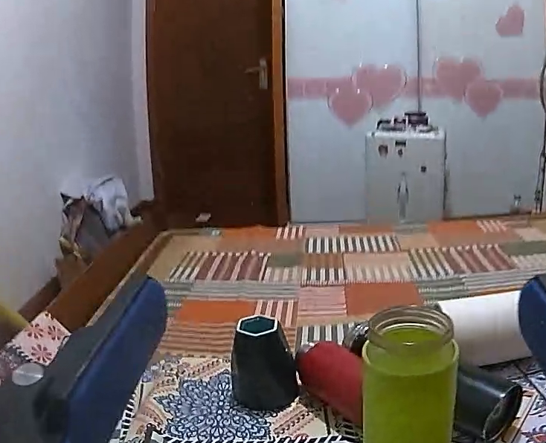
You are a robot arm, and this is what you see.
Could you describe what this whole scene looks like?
This is a bedroom seen from low over a bed with a patchwork-patterned cover, where a yellow-green jar, a dark tapered object, a red cylinder and a white roll sit close to the camera. Behind the bed are a brown wooden door, pale panels decorated with pink hearts, and a small white cabinet. Two blue gripper fingers show at the left and right edges.
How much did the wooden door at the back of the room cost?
The photo can't tell me what the door cost.
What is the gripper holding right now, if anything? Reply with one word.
Nothing
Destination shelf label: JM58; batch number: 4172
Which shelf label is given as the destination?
Shelf label JM58
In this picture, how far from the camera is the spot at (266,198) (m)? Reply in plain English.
The camera is 3.03 m from the spot at (266,198).
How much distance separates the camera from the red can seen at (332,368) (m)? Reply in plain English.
Its depth is about 0.44 m.
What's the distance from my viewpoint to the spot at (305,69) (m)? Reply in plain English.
About 2.22 m from the camera.
